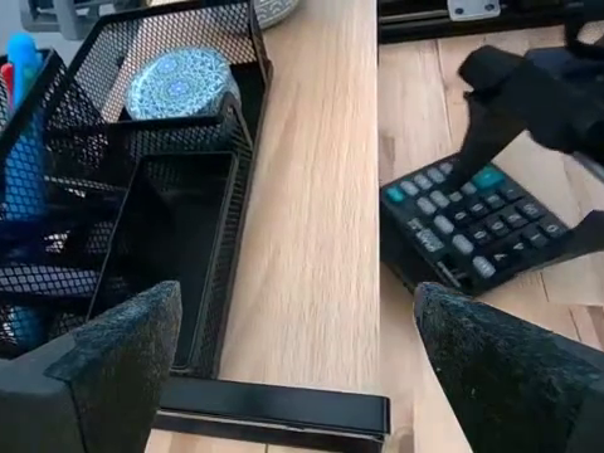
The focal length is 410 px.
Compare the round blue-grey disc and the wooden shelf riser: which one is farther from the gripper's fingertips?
round blue-grey disc
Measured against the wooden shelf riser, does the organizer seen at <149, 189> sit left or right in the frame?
left
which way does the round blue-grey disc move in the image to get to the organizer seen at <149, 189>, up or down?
down
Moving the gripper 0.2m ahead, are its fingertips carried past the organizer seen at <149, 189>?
Yes.
